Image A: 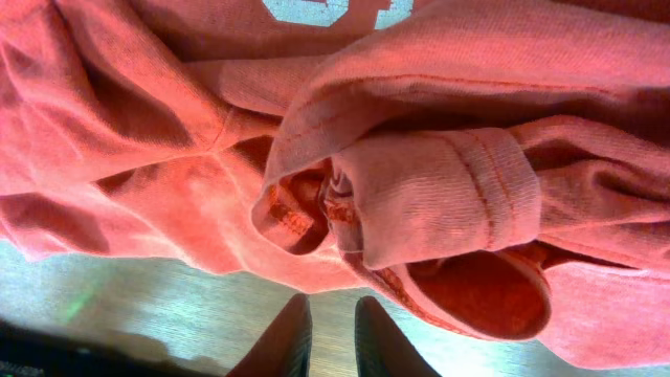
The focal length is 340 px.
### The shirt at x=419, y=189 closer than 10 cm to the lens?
yes

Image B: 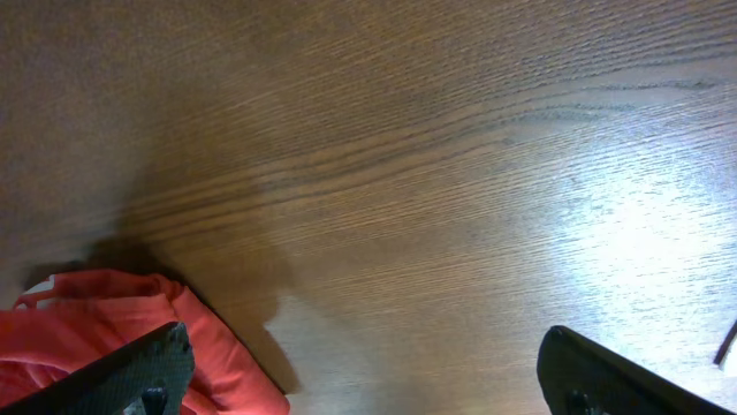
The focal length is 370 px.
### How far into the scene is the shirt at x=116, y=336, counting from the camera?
about 24.1 cm

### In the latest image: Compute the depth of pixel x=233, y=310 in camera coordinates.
about 30.3 cm

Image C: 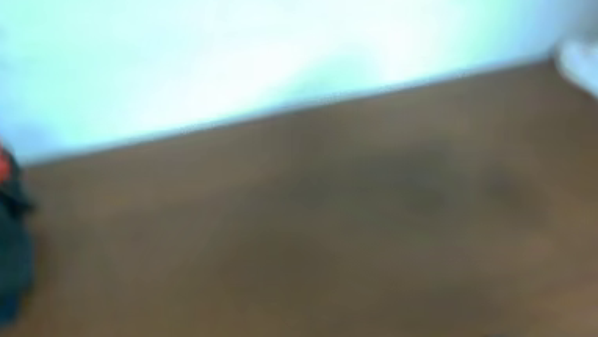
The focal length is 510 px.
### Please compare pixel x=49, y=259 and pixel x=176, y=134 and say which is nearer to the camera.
pixel x=49, y=259

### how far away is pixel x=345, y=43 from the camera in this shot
about 73.5 cm

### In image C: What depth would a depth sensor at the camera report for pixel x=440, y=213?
about 57.7 cm

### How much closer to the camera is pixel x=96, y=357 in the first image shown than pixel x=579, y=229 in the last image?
28.8 cm

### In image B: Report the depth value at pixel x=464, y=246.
about 24.4 cm

